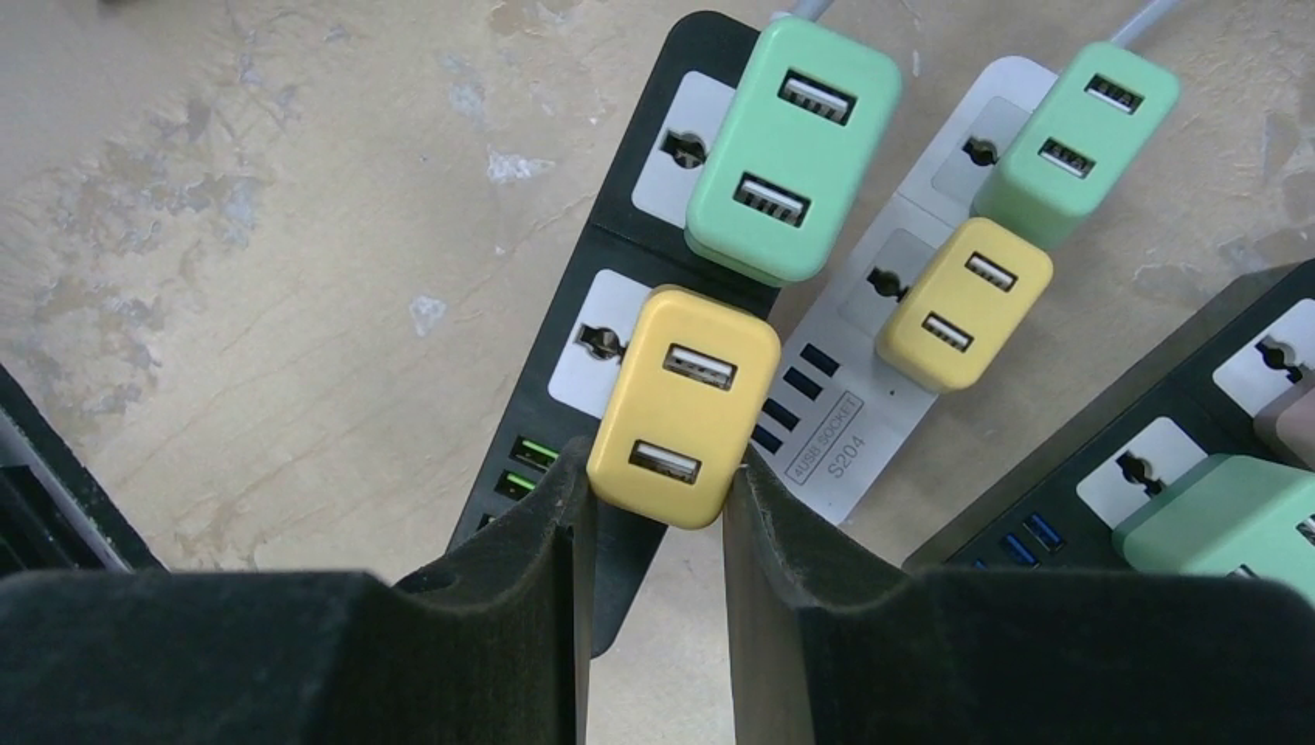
The distance from the black power strip near (627,244) to the yellow square plastic USB plug near (687,399) is five centimetres.
Measured along its longest side, the yellow square plastic USB plug near (687,399) is about four centimetres.
In this image, the depth of the yellow square plastic USB plug near (687,399) is roughly twelve centimetres.
Comparing the white plastic power strip near (861,407) with the black power strip near (627,244), the object at greater depth is the white plastic power strip.
